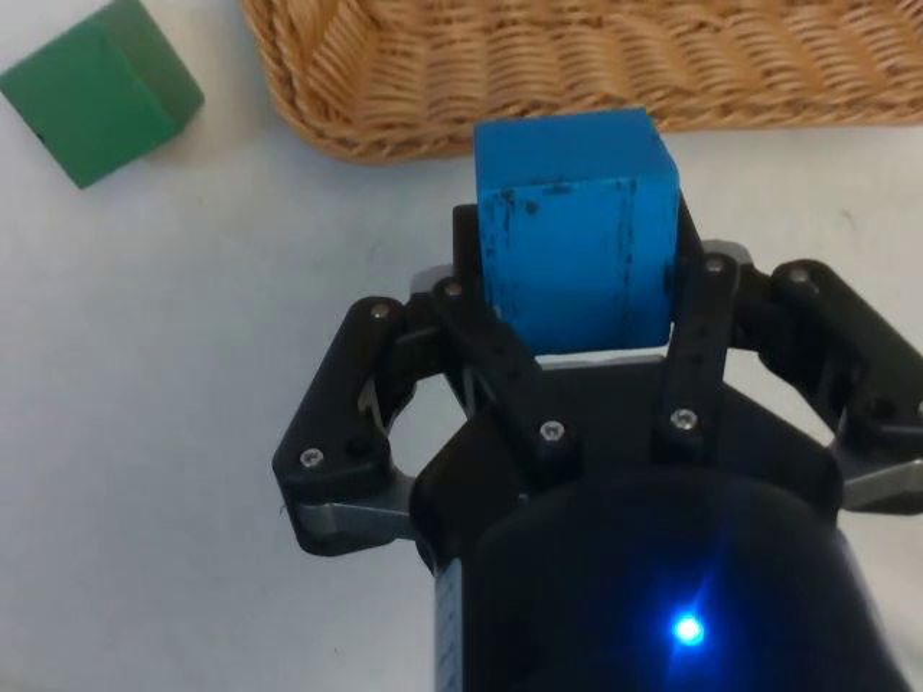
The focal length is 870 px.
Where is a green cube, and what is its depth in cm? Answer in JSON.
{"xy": [107, 92], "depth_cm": 33.4}
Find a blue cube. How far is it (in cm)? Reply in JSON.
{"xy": [579, 191], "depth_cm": 18.3}
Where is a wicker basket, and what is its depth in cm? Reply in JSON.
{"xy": [382, 80], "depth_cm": 35.2}
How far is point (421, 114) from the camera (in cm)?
34.1
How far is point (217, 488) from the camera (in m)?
0.499
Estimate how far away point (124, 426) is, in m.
0.474
